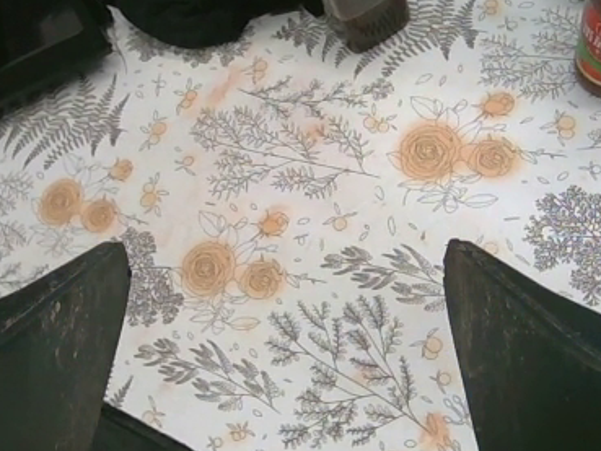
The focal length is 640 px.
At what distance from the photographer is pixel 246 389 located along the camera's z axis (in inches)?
16.23

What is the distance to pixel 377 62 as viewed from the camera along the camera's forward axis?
464 millimetres

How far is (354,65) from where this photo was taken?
0.469m

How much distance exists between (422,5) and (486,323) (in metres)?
0.399

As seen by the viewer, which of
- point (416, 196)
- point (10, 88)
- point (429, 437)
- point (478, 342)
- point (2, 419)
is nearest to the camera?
point (2, 419)

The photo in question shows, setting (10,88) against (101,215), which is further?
(10,88)

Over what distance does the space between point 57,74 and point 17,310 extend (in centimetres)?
47.7

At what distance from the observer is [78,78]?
0.545 m

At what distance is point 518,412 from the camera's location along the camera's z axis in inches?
4.09

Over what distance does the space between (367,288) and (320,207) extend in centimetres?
6.6

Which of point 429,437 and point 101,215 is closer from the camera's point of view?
point 429,437

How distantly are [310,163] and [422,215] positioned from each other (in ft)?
0.292

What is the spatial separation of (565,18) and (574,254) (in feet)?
0.554

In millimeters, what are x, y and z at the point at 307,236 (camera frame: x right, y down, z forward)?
(4, 7, 435)

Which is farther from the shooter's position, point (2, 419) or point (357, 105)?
point (357, 105)

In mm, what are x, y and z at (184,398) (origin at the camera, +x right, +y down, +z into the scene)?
(-75, 111, 423)

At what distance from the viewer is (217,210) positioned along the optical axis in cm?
46.2

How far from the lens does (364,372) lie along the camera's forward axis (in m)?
0.395

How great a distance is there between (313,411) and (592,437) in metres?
0.330

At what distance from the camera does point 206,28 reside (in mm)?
499

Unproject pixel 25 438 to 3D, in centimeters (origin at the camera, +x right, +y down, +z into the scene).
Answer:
(-4.0, 3.1, 9.4)

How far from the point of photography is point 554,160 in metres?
0.403

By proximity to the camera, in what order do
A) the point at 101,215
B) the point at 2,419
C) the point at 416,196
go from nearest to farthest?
the point at 2,419
the point at 416,196
the point at 101,215
